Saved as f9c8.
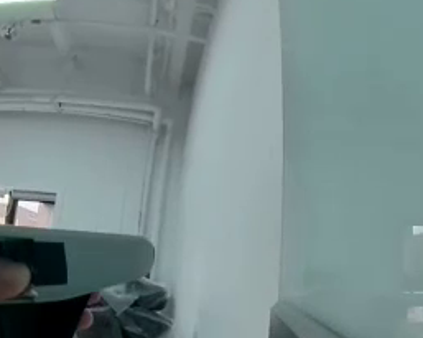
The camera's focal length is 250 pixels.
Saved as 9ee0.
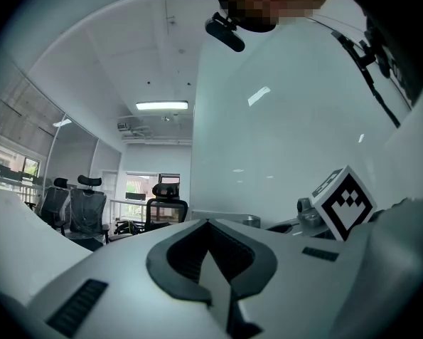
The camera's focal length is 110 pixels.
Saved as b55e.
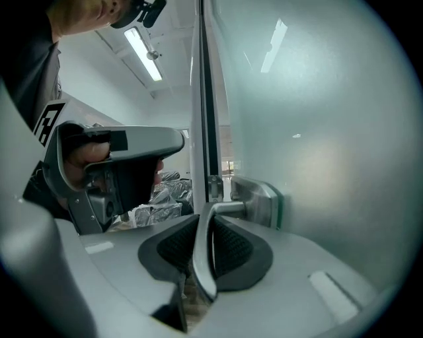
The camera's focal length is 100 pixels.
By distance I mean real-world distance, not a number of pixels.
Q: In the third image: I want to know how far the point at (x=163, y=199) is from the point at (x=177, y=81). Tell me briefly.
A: About 11.7 ft apart.
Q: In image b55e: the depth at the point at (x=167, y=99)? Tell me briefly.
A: 9.9 ft, roughly.
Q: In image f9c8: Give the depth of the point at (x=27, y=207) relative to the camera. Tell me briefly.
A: Close to 10.2 ft.
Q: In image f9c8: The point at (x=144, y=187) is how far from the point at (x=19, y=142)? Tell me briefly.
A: Just about 6.4 ft.
